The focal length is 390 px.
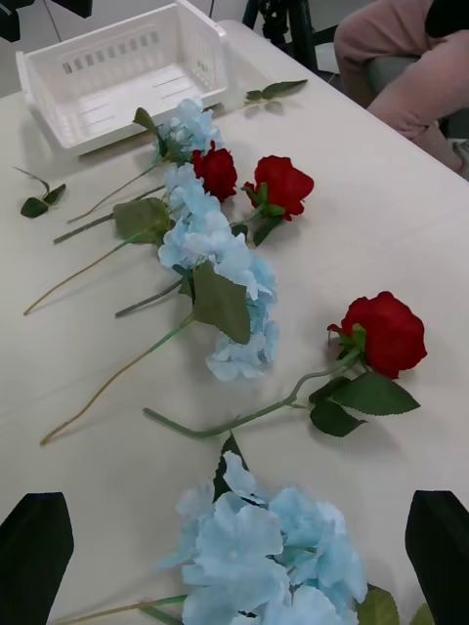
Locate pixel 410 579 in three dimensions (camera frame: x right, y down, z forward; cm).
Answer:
(14.4, 21.1, 30.1)

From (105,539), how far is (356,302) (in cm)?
33.0

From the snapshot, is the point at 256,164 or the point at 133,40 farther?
the point at 133,40

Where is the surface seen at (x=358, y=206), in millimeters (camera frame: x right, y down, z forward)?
(183, -153, 544)

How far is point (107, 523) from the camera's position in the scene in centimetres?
35.8

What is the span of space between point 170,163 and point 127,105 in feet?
0.825

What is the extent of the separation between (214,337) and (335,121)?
0.472 meters

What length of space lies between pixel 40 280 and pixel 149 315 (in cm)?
19.4

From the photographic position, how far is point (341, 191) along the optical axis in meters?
0.566

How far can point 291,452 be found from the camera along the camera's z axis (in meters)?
0.370

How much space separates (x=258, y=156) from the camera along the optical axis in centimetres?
64.7

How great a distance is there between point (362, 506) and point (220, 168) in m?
0.452

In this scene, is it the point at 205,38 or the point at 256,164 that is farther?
the point at 205,38

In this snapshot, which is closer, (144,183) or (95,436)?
(95,436)

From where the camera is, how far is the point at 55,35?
1.944 metres

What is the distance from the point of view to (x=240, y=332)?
13.72 inches

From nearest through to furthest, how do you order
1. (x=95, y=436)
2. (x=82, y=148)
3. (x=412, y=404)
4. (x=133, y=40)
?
(x=412, y=404) → (x=95, y=436) → (x=82, y=148) → (x=133, y=40)

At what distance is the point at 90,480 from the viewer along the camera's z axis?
0.384m

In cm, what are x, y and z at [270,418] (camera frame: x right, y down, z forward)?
(4.1, 10.7, 39.2)

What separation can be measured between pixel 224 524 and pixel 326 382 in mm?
203

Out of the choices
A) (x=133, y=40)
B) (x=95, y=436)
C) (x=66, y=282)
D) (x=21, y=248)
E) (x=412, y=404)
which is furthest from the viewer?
(x=133, y=40)

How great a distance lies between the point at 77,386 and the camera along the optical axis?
44.8 cm

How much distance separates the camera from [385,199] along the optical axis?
54.3 centimetres
